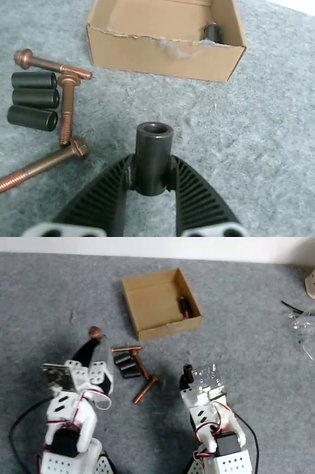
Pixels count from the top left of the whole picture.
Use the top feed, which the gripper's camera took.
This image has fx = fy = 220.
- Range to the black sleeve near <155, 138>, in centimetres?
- 11.3 cm
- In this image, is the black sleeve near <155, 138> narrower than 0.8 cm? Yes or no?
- no
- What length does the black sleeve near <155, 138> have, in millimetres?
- 41 mm
